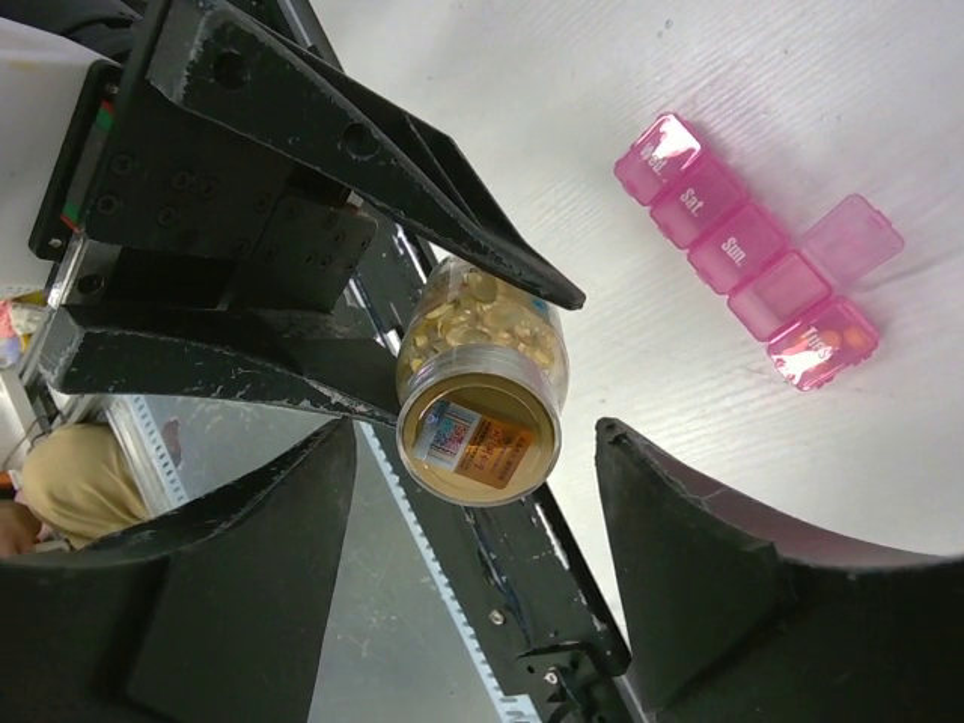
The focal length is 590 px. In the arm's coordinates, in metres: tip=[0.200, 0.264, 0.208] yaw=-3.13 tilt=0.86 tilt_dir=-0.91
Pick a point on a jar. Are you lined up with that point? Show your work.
Jar: pixel (484, 360)
Where the gripper would land, going straight down: (474, 430)
Offset right in the image ≈ 0.006 m
Offset up in the image ≈ 0.021 m
Image right, in the arm's axes = (cos(yaw), sin(yaw)) = (cos(-3.13), sin(-3.13)) = (-1.000, -0.012)
Image up, in the arm's axes = (-sin(yaw), cos(yaw)) = (0.012, -1.000)
Move = offset right · image right + offset up · image up = 0.006 · (-1.000, -0.012) + 0.021 · (0.012, -1.000) = (-0.006, -0.021) m
Target = tip + move = (0.200, 0.264) + (-0.006, -0.021) = (0.194, 0.243) m
Distance to move = √((-0.006)² + (-0.021)²) = 0.022 m
Lined up (within 0.02 m)? 0.022 ≥ 0.02, so no
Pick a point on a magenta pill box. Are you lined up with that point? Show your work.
Magenta pill box: pixel (785, 285)
Where the gripper would land, going straight down: (474, 430)
Offset right in the image ≈ 0.044 m
Offset up in the image ≈ 0.024 m
Image right, in the arm's axes = (cos(yaw), sin(yaw)) = (cos(-3.13), sin(-3.13)) = (-1.000, -0.012)
Image up, in the arm's axes = (-sin(yaw), cos(yaw)) = (0.012, -1.000)
Move = offset right · image right + offset up · image up = 0.044 · (-1.000, -0.012) + 0.024 · (0.012, -1.000) = (-0.044, -0.025) m
Target = tip + move = (0.200, 0.264) + (-0.044, -0.025) = (0.156, 0.239) m
Distance to move = √((-0.044)² + (-0.025)²) = 0.051 m
Lined up (within 0.02 m)? 0.051 ≥ 0.02, so no
